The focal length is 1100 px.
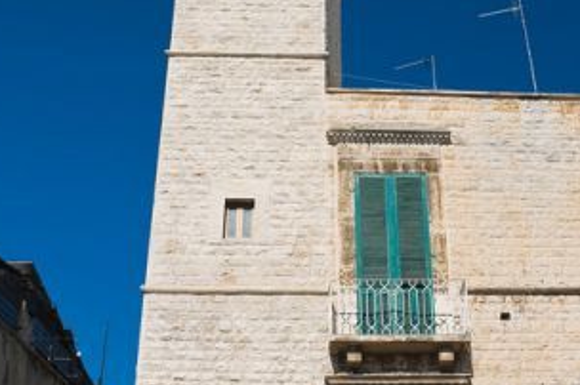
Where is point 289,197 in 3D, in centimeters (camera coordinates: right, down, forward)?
(-1, 6, 1544)

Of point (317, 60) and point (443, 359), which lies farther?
point (317, 60)

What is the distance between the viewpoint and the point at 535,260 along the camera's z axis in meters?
15.1

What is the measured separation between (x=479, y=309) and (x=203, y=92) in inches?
204

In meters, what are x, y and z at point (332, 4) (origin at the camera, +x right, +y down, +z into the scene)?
(0.78, -3.41, 19.73)

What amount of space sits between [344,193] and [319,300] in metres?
1.71

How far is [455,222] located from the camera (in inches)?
604

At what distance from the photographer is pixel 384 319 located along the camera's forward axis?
14507 millimetres

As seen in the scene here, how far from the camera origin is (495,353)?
566 inches

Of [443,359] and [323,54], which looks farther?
[323,54]

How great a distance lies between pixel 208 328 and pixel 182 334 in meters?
0.35

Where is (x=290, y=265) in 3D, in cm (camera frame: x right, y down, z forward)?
(2, 99, 1494)

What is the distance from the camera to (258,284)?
48.5 ft

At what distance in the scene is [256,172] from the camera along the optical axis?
51.3ft

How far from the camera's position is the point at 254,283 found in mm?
14790

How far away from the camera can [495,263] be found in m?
15.0

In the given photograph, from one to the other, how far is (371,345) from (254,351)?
151 centimetres

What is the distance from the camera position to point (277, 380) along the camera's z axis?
1418 centimetres

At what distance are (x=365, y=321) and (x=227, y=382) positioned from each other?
195cm

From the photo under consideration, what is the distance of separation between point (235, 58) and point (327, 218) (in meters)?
3.08
